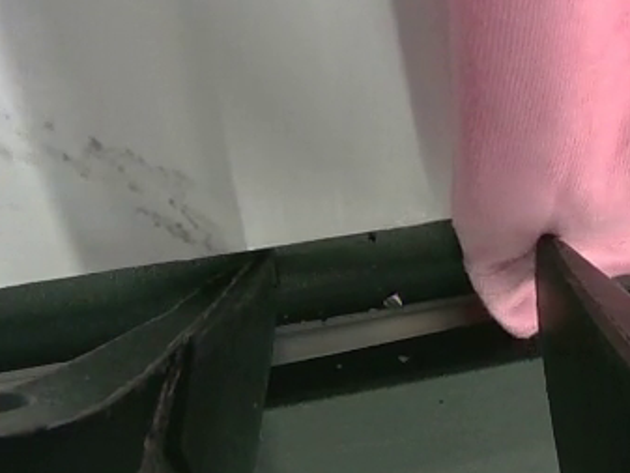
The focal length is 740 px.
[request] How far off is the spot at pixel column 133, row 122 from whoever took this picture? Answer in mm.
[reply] roughly 106mm
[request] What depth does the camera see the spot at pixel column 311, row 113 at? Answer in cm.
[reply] roughly 10.8cm
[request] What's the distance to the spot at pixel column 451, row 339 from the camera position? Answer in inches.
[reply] roughly 5.8in
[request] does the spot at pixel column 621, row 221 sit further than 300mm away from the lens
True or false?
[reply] false
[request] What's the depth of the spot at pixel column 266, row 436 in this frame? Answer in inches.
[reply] roughly 6.0in
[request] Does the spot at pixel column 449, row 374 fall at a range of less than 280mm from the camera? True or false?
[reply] true
